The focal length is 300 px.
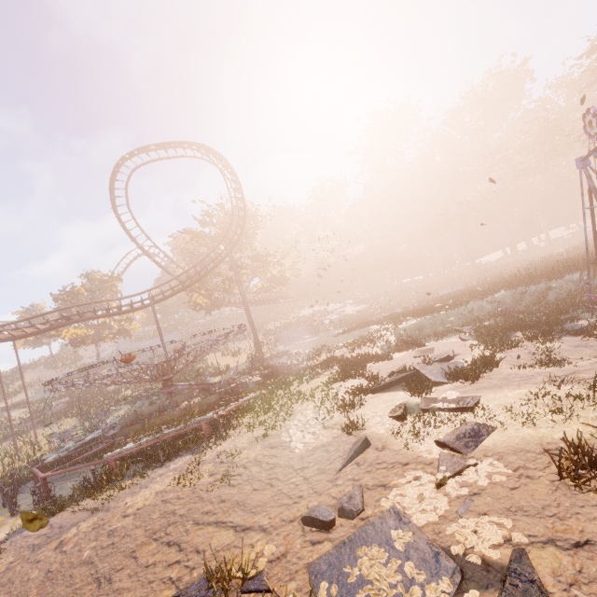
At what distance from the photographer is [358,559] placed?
4000 mm

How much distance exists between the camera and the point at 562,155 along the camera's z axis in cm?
4856

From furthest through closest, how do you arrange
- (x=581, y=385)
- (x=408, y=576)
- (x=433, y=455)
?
(x=581, y=385)
(x=433, y=455)
(x=408, y=576)

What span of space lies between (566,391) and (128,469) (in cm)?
1276

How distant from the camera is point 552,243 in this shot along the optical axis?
70500mm

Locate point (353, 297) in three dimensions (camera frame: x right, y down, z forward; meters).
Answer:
(12.17, -0.31, 66.56)

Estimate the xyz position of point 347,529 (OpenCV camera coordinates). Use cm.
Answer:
(79, 370, 479)

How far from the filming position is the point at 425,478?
538 cm

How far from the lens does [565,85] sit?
55.7m

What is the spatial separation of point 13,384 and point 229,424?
6133 centimetres

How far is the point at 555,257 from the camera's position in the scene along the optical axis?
34406mm

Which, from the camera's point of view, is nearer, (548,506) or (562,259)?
(548,506)

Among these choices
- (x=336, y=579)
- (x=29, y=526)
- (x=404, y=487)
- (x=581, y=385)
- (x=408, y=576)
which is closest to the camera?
(x=29, y=526)

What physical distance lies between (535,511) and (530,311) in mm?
15752

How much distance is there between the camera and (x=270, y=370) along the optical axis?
19.6 m

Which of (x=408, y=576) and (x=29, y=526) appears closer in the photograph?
(x=29, y=526)

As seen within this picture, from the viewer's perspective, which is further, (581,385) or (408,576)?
(581,385)

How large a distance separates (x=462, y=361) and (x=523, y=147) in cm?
6096

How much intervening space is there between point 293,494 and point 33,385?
198ft

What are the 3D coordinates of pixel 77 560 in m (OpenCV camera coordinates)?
(-4.46, 5.29, 6.04)

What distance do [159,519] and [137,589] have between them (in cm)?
146

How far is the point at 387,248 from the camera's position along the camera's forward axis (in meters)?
71.1

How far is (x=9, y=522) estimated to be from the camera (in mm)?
9758
